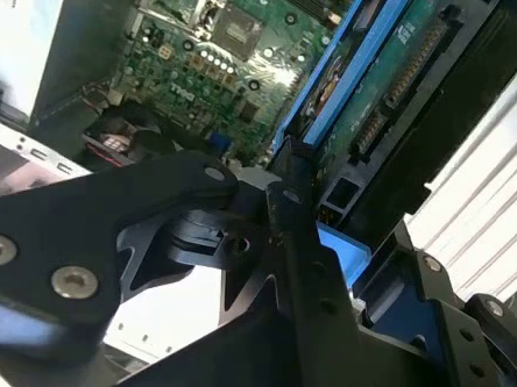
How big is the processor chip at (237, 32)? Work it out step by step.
Actual size ≈ 4.1 cm
Edges: (218, 21), (256, 43)
Apparent size = √((256 − 218)² + (43 − 21)²) = 44 px
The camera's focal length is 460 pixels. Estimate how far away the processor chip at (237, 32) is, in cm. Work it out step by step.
Distance = focal length × actual size / apparent size = 460 × 4.1 / 44 = 42.9 cm
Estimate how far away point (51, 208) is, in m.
0.080
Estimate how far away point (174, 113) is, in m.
0.491
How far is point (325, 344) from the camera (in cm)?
7.5
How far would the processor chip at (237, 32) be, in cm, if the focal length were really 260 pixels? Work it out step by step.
Distance = focal length × actual size / apparent size = 260 × 4.1 / 44 = 24.2 cm
